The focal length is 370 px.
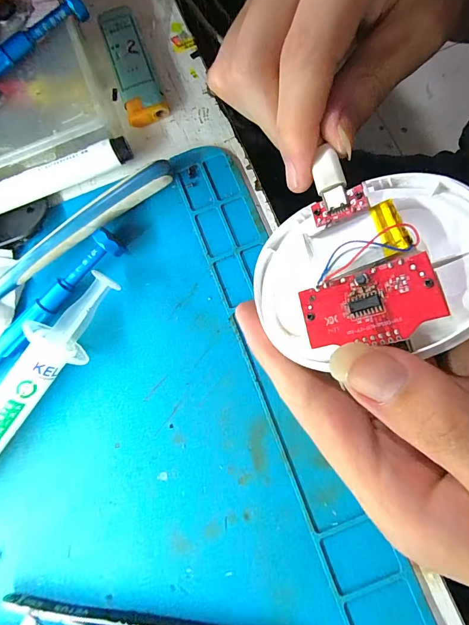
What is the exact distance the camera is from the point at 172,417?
0.615 ft

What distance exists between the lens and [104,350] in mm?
194

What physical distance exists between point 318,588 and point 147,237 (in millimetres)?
176

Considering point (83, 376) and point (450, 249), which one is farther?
point (83, 376)

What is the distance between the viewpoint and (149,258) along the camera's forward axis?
19.3cm

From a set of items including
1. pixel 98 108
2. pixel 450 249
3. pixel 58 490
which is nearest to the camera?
pixel 450 249

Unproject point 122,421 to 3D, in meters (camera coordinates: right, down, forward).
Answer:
(-0.052, 0.047, 0.191)

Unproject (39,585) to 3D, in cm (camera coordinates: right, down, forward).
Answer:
(-8.4, 11.3, 19.0)

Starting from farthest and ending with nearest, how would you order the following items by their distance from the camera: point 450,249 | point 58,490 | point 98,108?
1. point 58,490
2. point 98,108
3. point 450,249

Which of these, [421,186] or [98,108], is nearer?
[421,186]

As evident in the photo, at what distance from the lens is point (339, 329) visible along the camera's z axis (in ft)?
0.391

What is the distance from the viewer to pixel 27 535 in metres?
0.194

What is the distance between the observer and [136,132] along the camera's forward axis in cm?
19.8

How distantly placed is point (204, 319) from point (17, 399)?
8.9 cm

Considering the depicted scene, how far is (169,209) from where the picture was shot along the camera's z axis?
7.61 inches

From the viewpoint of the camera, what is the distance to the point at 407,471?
12.4 cm

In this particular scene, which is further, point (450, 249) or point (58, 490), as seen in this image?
point (58, 490)

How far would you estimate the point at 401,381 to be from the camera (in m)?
0.108

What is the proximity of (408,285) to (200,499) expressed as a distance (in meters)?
0.135

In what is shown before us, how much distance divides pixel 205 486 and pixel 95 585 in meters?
0.061

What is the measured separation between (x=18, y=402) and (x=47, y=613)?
0.087 metres

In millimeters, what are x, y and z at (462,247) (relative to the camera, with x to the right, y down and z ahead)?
(71, -22, 107)

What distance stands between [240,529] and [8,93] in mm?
238
